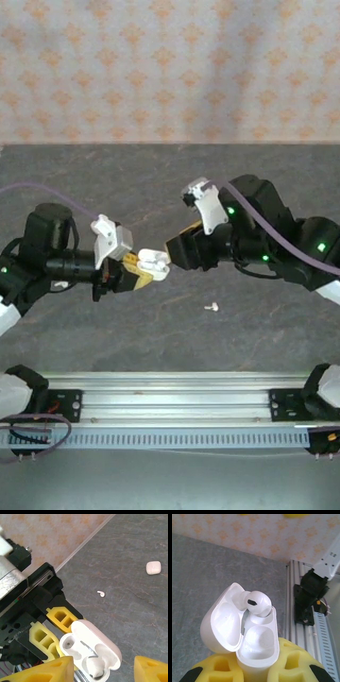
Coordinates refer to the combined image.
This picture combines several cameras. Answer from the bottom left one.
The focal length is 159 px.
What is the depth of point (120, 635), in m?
0.46
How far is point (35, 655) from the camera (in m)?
0.45
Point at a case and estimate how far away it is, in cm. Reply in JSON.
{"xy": [94, 645], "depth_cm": 15.1}
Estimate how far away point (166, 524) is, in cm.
57.7
